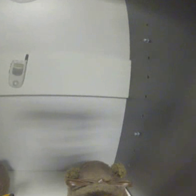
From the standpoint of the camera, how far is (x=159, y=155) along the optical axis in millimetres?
177

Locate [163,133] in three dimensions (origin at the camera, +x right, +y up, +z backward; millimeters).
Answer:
(79, -42, -179)

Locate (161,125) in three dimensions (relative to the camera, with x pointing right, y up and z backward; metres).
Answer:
(0.077, -0.033, -0.186)

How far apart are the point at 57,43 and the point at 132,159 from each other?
0.754 ft

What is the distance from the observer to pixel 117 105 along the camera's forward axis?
269mm

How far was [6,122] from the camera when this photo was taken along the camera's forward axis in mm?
220

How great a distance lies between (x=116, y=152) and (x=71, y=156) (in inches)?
3.31

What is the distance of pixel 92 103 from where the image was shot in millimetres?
256

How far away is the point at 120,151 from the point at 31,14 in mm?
299

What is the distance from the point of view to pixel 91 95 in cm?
25.4

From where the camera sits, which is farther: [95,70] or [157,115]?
[95,70]

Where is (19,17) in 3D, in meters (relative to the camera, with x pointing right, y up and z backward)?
(-0.108, 0.154, -0.206)

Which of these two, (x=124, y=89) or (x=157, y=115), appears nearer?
(x=157, y=115)

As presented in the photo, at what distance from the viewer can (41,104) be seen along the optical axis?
233 mm

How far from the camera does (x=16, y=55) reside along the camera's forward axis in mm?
213

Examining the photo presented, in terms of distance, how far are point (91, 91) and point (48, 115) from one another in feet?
0.26

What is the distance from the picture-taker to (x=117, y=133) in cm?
27.8

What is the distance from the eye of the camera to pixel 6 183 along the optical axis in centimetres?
16.6

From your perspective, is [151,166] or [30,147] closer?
[151,166]

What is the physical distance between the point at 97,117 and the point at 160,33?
176 mm

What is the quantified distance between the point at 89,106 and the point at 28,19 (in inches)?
7.35
